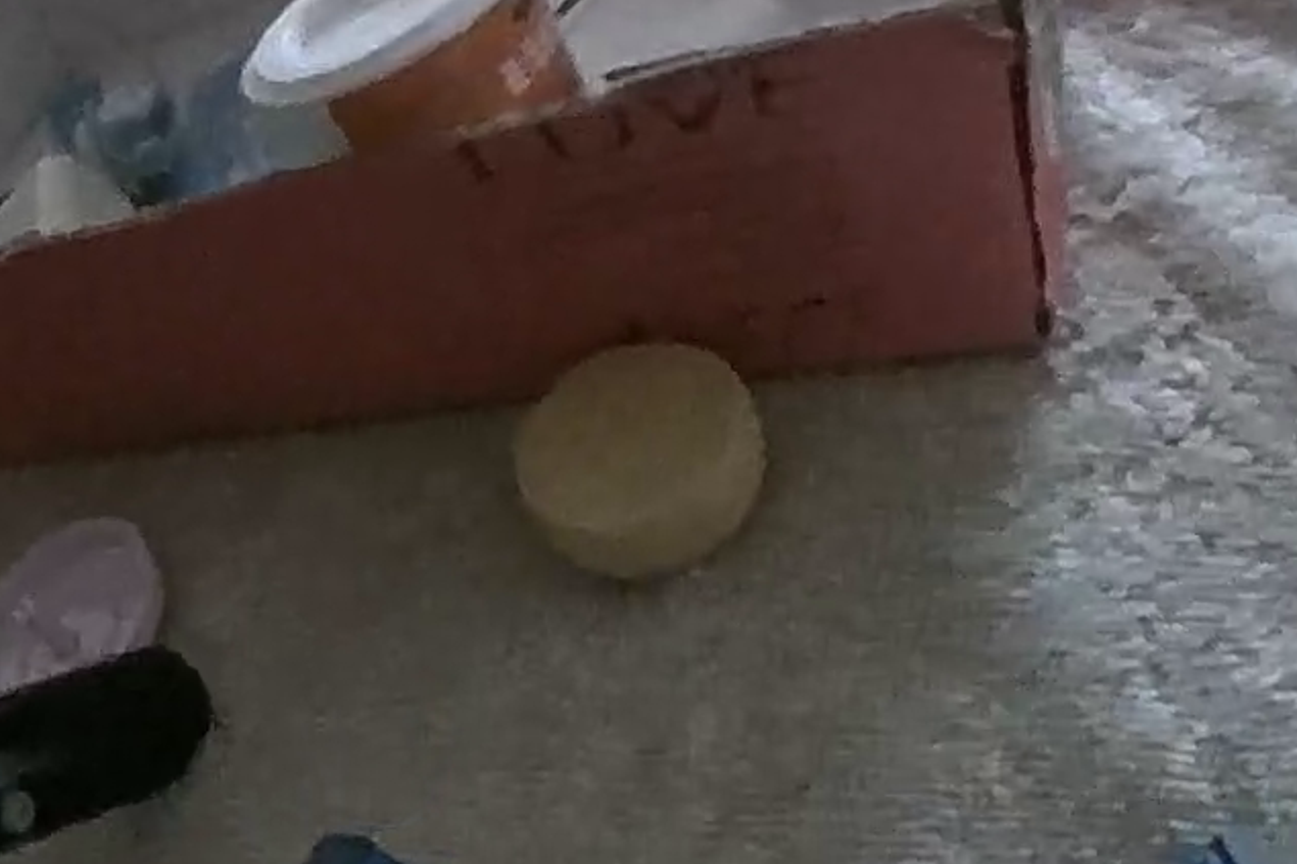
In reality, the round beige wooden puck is 1.2 inches wide.
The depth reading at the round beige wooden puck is 6.0 inches.
